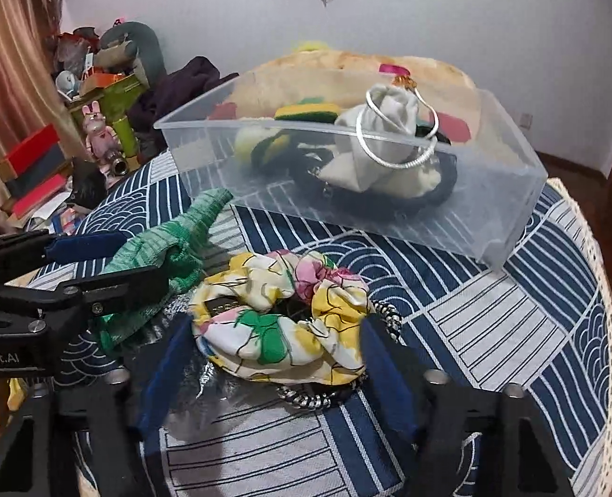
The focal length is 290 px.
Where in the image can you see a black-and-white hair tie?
(311, 398)

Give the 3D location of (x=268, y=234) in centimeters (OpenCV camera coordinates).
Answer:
(-2.4, -0.9, 19.3)

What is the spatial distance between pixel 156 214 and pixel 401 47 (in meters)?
1.486

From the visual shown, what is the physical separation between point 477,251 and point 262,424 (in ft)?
0.503

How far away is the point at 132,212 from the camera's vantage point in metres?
0.226

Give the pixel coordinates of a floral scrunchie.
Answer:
(283, 311)

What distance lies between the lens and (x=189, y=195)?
22.7cm

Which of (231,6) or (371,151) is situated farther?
(231,6)

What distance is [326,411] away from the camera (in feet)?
0.373

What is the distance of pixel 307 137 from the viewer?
0.149 metres

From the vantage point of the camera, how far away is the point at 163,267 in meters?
0.135

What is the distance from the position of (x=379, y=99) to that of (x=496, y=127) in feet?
0.367

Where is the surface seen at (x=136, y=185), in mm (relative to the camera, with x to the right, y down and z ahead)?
(-173, -66, 258)

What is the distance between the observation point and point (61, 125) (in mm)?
1132

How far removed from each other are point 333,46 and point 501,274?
4.896 feet

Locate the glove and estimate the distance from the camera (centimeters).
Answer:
[174, 246], 14.0 centimeters

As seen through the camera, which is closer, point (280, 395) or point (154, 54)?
point (280, 395)

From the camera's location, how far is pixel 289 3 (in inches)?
42.03

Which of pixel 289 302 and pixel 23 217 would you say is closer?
pixel 289 302

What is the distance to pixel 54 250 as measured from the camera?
129 mm
